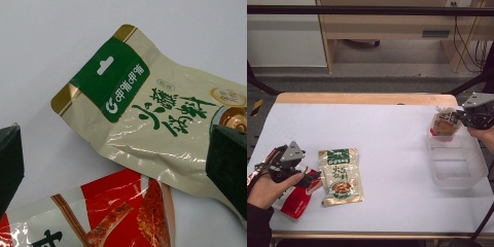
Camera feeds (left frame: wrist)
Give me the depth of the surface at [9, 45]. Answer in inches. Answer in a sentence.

From the lens, the surface at [9, 45] is about 9.8 inches away.

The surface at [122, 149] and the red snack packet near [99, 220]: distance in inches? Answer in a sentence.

The segment joining the surface at [122, 149] and the red snack packet near [99, 220] has a length of 2.0 inches.

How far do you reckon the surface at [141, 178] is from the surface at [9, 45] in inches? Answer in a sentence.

Measured in 3D, the distance from the surface at [141, 178] to the surface at [9, 45] is 8.5 inches.

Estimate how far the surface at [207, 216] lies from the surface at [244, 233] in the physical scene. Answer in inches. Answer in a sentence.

The estimated distance from the surface at [207, 216] to the surface at [244, 233] is 0.9 inches.

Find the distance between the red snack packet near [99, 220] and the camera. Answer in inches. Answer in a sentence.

The red snack packet near [99, 220] sits 5.6 inches from the camera.

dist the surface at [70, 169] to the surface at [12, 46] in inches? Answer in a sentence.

The estimated distance from the surface at [12, 46] to the surface at [70, 169] is 6.7 inches.

